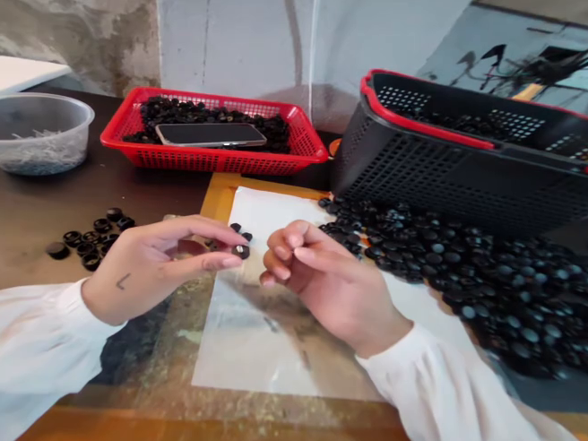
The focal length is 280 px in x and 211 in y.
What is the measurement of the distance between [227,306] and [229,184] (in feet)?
0.71

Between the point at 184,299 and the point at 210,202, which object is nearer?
the point at 184,299

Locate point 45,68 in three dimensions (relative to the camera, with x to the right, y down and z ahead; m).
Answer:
(-0.537, -0.432, 0.487)

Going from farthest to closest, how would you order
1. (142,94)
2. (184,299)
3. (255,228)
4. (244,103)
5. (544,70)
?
(544,70)
(244,103)
(142,94)
(255,228)
(184,299)

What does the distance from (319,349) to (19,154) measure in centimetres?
42.2

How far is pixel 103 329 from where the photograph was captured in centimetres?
19.4

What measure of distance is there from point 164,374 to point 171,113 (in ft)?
1.47

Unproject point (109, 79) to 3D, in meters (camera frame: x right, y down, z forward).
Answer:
(-0.435, -0.441, 0.559)

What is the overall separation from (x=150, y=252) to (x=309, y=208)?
0.827 ft

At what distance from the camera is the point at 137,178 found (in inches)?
15.23

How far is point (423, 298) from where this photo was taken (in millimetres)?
353

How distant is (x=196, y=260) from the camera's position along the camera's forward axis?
205mm

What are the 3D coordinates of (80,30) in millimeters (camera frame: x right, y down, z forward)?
(-433, -509, 450)

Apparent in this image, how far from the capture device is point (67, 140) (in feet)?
1.07

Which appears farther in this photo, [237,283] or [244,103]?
[244,103]

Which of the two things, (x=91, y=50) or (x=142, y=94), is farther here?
(x=91, y=50)

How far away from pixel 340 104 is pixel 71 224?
538mm

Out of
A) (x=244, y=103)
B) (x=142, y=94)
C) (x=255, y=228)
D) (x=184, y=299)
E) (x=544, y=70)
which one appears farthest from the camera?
(x=544, y=70)

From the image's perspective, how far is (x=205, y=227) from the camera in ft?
0.67

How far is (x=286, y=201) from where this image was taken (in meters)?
0.41

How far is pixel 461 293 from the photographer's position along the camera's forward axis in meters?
0.36

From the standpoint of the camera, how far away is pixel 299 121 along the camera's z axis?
48.2 centimetres

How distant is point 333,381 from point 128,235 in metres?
0.23
